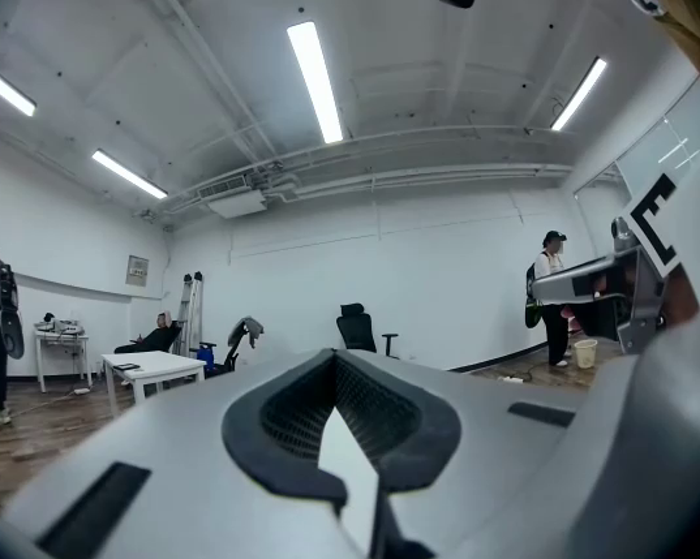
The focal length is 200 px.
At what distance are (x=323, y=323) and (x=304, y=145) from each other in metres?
2.691

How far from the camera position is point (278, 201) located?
3.167 meters

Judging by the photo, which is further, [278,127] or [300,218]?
[300,218]

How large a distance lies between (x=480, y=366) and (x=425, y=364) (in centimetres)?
81.6

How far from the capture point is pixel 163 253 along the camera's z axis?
3093 millimetres

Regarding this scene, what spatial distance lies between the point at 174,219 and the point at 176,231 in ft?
0.971

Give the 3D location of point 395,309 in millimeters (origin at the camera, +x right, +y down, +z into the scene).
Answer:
(636, 423, 2738)

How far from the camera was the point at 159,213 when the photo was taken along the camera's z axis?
8.658 ft

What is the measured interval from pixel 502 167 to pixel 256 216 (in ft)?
13.553

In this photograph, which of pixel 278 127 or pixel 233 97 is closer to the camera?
pixel 233 97

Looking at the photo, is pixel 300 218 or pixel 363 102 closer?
pixel 363 102

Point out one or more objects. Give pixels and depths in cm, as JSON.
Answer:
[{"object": "office chair", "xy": [357, 327], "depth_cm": 259.2}, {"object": "ceiling light", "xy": [314, 82], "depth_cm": 110.0}]

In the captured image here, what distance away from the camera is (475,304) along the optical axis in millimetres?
2637

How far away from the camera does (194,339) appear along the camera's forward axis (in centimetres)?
287.5

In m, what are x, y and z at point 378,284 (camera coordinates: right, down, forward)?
(0.409, 0.077, 2.805)

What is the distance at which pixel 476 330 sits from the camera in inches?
101.80

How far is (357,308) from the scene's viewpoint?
268.8cm

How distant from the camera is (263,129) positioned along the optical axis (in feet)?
6.748
